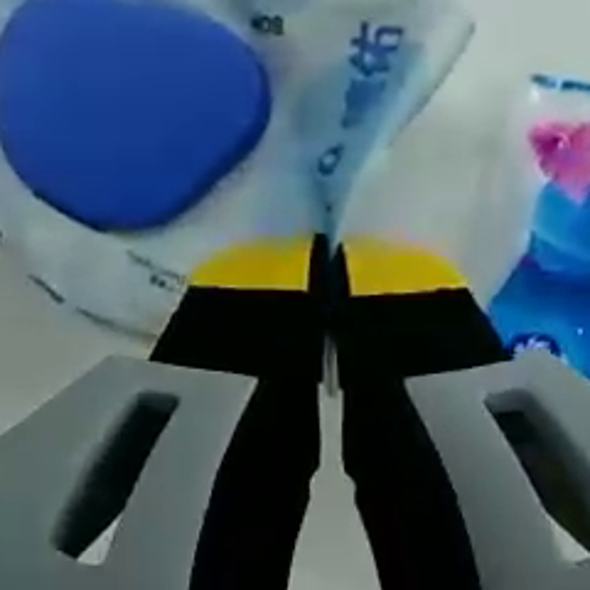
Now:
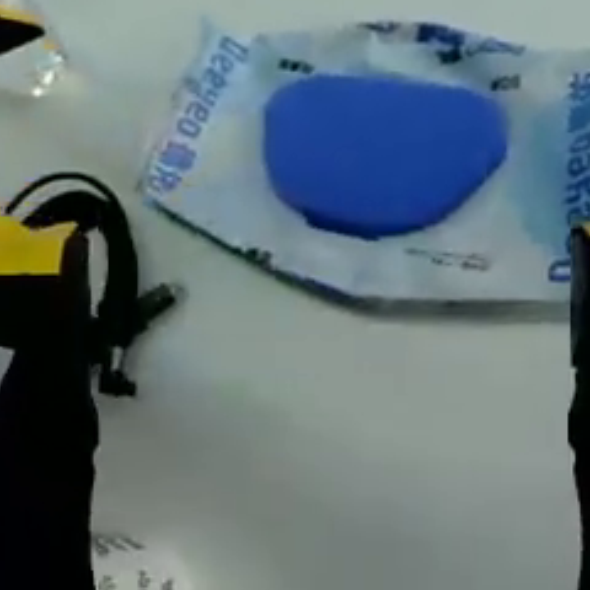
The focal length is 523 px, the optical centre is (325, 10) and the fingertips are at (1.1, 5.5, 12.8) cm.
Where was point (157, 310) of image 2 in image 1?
out of view
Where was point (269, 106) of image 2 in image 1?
[7, 29]
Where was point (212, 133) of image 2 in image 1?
out of view
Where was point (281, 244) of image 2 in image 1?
[8, 220]
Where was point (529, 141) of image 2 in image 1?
[291, 125]
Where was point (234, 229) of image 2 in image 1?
out of view
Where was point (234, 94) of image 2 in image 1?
out of view
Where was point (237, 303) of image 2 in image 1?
out of view
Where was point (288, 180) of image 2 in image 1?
[13, 135]
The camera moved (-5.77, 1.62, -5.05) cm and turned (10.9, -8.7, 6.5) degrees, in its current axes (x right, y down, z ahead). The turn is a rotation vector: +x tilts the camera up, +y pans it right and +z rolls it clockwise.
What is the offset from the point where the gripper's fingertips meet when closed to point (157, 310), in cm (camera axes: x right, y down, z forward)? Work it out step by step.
In image 1: out of view, so can't triangulate
Depth by eye ≈ 18.9 cm
Right of the camera ≈ -7.2 cm
Down from the camera ≈ 12.9 cm
Offset = (right, down, depth) - fingertips = (-7.2, 12.9, 18.9) - (1.1, 5.5, 12.8) = (-8.3, 7.4, 6.1) cm
Between the fingers? no
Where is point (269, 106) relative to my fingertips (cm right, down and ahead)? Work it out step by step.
In image 1: (7, 29)
Lens distortion: too large to triangulate
Depth by eye ≈ 24.0 cm
Right of the camera = (x - centre x) · depth / focal length = (269 - 325) · 24.0 / 523 = -2.6 cm
Down from the camera = (y - centre y) · depth / focal length = (106 - 10) · 24.0 / 523 = 4.4 cm
Offset = (right, down, depth) - fingertips = (-2.6, 4.4, 24.0) - (1.1, 5.5, 12.8) = (-3.7, -1.1, 11.2) cm
Between the fingers? no
